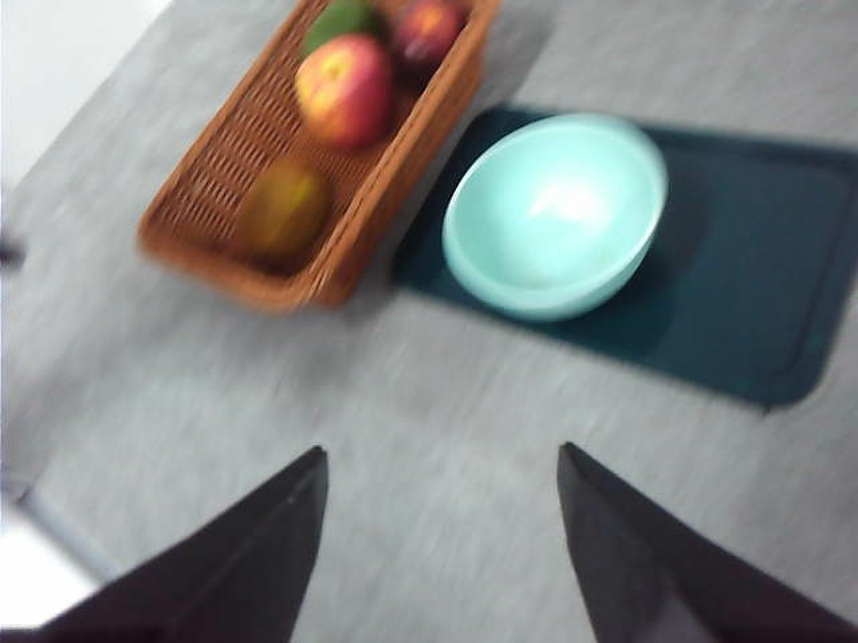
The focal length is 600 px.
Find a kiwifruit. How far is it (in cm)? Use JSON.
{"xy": [284, 206], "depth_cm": 43.1}
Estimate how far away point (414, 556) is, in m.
0.334
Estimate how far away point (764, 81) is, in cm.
39.4
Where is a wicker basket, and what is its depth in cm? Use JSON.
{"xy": [390, 201], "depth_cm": 42.9}
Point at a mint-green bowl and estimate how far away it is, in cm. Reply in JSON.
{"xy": [555, 216], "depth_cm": 39.0}
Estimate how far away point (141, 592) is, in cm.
7.3
